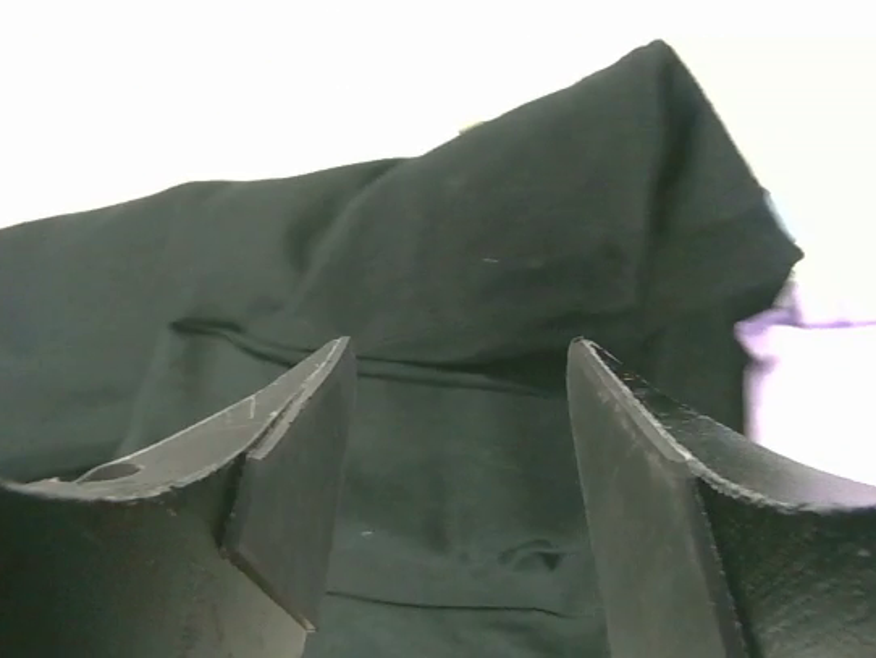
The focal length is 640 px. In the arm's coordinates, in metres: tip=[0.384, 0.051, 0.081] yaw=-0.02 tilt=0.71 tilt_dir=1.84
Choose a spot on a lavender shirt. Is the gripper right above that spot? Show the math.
Lavender shirt: at (857, 367)
Spot straight below the gripper: (495, 312)
Gap right in the image ≈ 0.100 m
Gap up in the image ≈ -0.010 m
Image right, in the arm's axes = (cos(yaw), sin(yaw)) = (cos(-0.02), sin(-0.02)) = (1.000, -0.020)
Image up, in the arm's axes = (-sin(yaw), cos(yaw)) = (0.020, 1.000)
Move = gap right × image right + gap up × image up = 0.100 × (1.000, -0.020) + (-0.010) × (0.020, 1.000) = (0.100, -0.012) m
Target = tip + move = (0.384, 0.051) + (0.100, -0.012) = (0.484, 0.039) m
Length of the move = √(0.100² + (-0.012)²) = 0.101 m
Lined up (within 0.02 m)? 0.101 ≥ 0.02, so no
